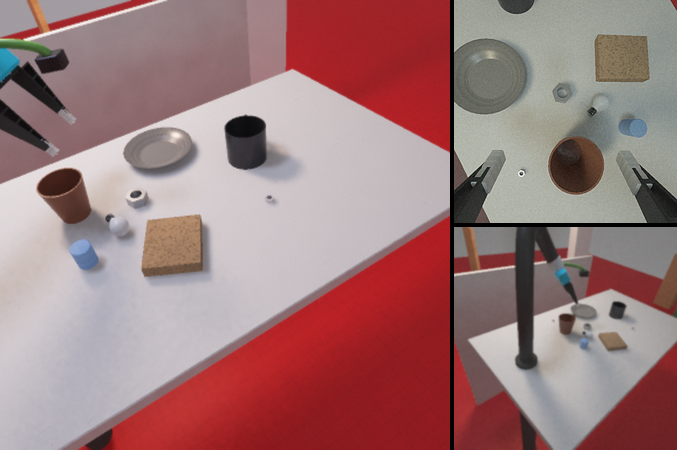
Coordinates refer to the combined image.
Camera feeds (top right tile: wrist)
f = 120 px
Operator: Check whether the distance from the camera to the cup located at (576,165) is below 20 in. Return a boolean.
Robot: true
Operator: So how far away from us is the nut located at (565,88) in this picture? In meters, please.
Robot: 0.266 m
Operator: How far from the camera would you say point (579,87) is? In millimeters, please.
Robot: 284 mm
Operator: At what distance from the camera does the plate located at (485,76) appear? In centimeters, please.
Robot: 25.6 cm
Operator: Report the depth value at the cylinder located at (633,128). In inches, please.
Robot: 9.7 in
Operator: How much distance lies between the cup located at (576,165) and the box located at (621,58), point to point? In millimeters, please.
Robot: 251 mm
